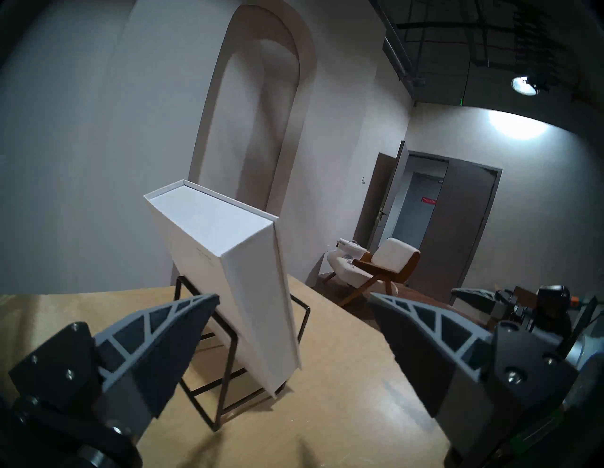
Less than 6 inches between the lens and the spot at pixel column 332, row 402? nope
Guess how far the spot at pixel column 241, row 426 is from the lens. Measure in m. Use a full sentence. The depth of the spot at pixel column 241, row 426 is 0.237 meters.
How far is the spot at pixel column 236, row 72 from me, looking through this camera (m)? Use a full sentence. The spot at pixel column 236, row 72 is at a depth of 1.389 meters.
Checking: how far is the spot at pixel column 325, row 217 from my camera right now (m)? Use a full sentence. The depth of the spot at pixel column 325, row 217 is 2.377 meters.
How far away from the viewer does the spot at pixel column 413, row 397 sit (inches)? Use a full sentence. Relative to the camera, the spot at pixel column 413, row 397 sits at a depth of 13.7 inches.
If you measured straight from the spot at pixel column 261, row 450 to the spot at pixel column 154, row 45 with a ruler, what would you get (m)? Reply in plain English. Straight-line distance, the spot at pixel column 261, row 450 to the spot at pixel column 154, row 45: 1.422 meters.
